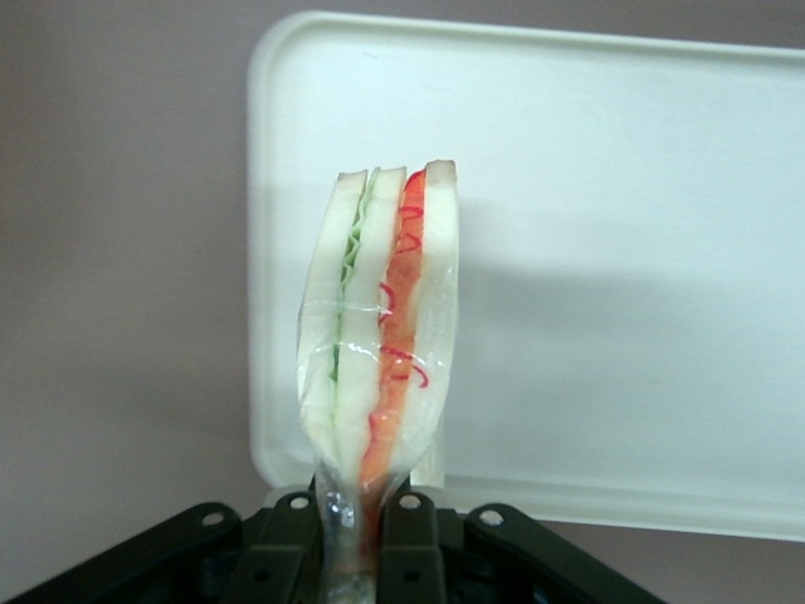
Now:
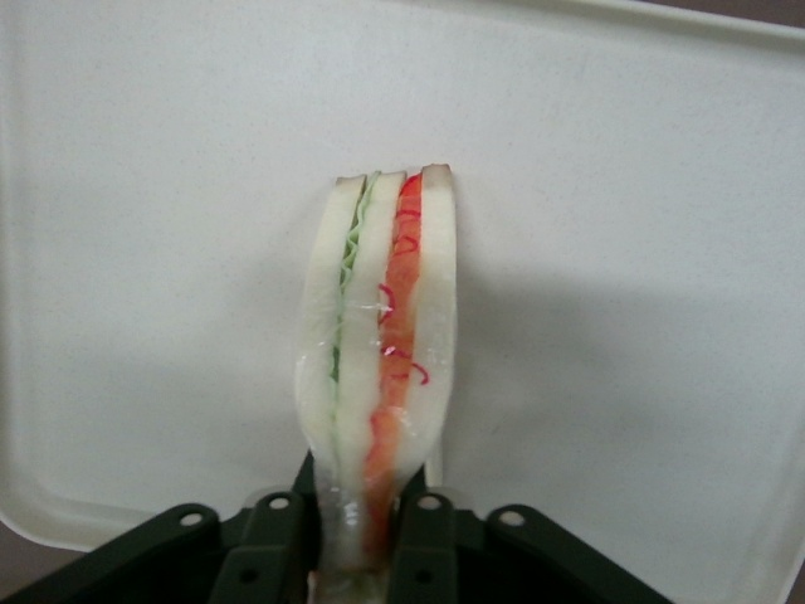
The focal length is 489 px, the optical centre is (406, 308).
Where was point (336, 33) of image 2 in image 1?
[536, 87]
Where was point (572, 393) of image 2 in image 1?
[716, 346]
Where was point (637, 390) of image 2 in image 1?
[767, 340]
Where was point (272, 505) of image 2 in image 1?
on the gripper
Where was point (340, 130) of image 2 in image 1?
[538, 159]
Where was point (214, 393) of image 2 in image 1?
hidden
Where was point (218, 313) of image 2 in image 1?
hidden
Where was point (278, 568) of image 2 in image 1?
on the gripper
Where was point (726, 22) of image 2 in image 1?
out of view
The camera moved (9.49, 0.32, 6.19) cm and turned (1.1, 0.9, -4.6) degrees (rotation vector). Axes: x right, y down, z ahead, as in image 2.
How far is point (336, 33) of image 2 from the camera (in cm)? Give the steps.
Match in image 1: (536, 87)
Lens distortion: small
With the camera's turn undone = (536, 87) rotated by (-1.1, -0.9, 4.6) degrees = (543, 110)
Parallax in x = 543 − 336 = 207 px
Pixels from centre = 543 − 406 = 137 px
Depth = (focal length × move right − pixels from centre × move ahead) / parallax = (489 × 9.49 − 137 × 6.19) / 207 = (4640.61 − 848.03) / 207 = 3792.58 / 207 = 18.3 cm
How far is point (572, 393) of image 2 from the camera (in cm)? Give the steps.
Match in image 1: (716, 346)
Lens distortion: small
With the camera's turn undone = (716, 346) rotated by (-1.1, -0.9, 4.6) degrees = (702, 379)
Parallax in x = 702 − 572 = 130 px
Pixels from centre = 702 − 406 = 296 px
Depth = (focal length × move right − pixels from centre × move ahead) / parallax = (489 × 9.49 − 296 × 6.19) / 130 = (4640.61 − 1832.24) / 130 = 2808.37 / 130 = 21.6 cm
